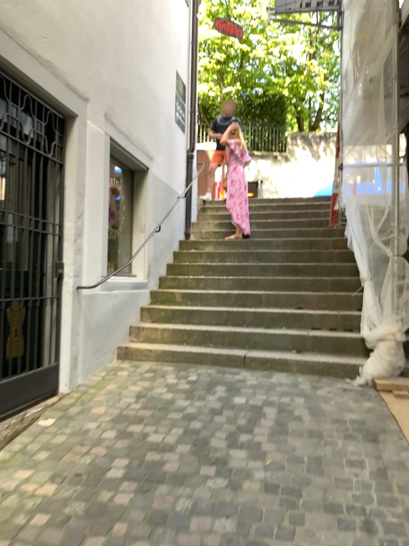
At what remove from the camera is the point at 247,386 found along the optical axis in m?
3.55

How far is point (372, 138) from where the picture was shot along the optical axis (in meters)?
3.77

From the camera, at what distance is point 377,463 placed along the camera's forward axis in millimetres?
2420

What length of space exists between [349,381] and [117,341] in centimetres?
218

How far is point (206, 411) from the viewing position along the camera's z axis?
310cm

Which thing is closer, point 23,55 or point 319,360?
point 23,55

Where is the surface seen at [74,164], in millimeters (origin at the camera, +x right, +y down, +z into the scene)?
(-1011, -827, 3541)

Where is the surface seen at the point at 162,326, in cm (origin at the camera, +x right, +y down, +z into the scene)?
(-45, 57, 479)

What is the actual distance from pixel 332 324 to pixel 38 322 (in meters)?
2.71

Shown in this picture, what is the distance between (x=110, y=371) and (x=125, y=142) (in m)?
2.29

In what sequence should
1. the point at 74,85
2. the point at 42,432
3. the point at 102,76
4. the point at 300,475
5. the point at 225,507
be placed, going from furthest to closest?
1. the point at 102,76
2. the point at 74,85
3. the point at 42,432
4. the point at 300,475
5. the point at 225,507

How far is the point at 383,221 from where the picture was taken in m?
3.92

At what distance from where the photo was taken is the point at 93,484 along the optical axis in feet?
7.51

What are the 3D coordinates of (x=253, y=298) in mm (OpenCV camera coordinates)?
(524, 295, 4984)

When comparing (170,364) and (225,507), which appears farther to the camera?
(170,364)

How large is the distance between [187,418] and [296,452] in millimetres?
771

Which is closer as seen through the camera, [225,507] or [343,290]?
[225,507]

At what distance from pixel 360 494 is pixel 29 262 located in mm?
2508

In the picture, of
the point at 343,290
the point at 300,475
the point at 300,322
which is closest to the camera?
the point at 300,475

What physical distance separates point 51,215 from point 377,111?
273 cm

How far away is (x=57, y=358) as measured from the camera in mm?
3490

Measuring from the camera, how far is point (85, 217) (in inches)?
146

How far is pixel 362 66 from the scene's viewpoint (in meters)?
3.89
